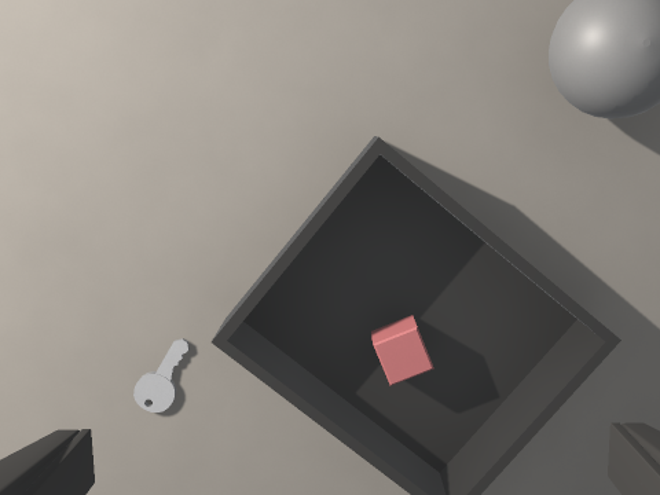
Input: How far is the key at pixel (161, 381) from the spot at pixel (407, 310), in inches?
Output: about 5.0 in
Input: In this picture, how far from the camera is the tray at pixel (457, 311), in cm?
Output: about 33.6 cm
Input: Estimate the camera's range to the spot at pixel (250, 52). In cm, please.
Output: about 32.0 cm
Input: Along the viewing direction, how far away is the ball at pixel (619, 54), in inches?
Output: about 10.4 in
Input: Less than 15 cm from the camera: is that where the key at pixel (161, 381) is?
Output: nope
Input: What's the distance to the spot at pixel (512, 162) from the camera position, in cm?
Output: about 32.7 cm
